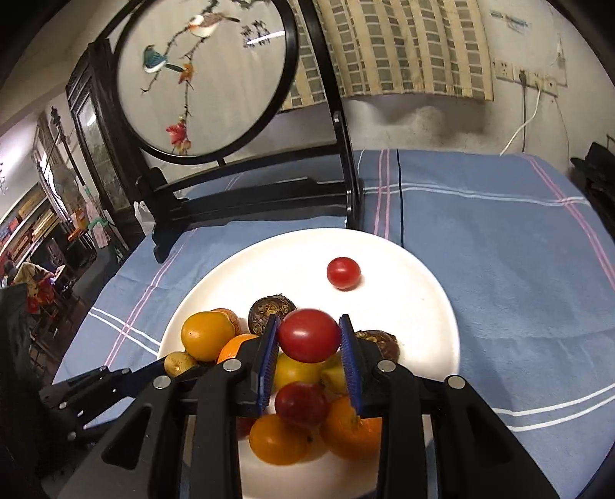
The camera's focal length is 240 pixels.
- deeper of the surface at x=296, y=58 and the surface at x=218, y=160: surface at x=218, y=160
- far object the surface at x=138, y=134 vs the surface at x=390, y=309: surface at x=138, y=134
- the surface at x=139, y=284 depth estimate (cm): 33
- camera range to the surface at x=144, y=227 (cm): 101
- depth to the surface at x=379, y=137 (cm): 82
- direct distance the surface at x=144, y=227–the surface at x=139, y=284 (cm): 91
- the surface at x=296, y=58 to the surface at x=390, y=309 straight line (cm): 27
